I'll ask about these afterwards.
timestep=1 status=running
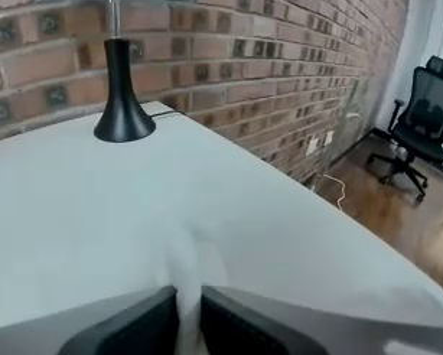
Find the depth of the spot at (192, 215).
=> 19.6cm
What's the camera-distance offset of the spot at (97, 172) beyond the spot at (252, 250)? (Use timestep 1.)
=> 4.9cm
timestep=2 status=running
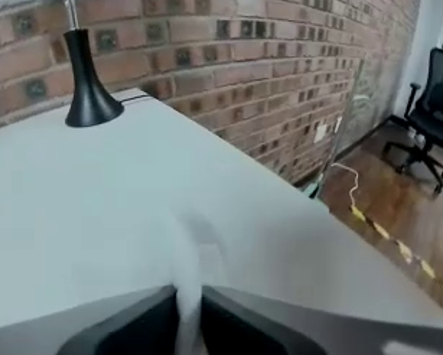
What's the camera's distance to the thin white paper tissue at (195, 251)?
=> 14.0cm
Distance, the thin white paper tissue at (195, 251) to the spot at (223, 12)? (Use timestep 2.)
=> 55.5cm
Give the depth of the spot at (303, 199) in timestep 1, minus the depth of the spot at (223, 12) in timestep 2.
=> -22.4cm
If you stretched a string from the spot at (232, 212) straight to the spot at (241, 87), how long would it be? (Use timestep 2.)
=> 54.7cm
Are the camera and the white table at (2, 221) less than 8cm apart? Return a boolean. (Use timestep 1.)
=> false
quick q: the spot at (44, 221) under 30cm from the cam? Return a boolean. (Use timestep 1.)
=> true
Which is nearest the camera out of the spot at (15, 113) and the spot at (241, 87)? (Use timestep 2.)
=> the spot at (15, 113)
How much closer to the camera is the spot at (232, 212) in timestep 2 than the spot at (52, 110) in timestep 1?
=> 12.5cm
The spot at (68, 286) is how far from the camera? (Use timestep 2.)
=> 10.7cm
